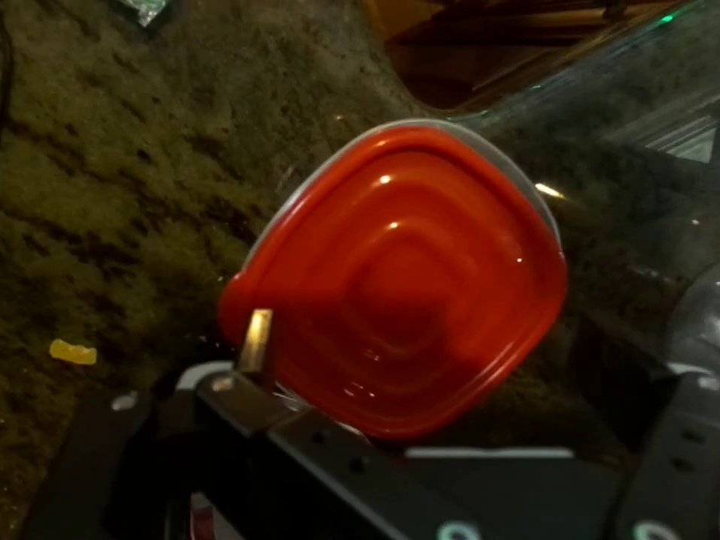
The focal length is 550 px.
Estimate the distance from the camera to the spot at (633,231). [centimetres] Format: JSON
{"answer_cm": 41}

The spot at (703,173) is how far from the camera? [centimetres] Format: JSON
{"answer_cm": 41}

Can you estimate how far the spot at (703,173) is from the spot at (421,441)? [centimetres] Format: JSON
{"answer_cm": 28}

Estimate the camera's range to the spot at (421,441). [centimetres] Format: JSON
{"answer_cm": 45}

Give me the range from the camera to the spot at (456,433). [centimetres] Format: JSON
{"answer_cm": 45}

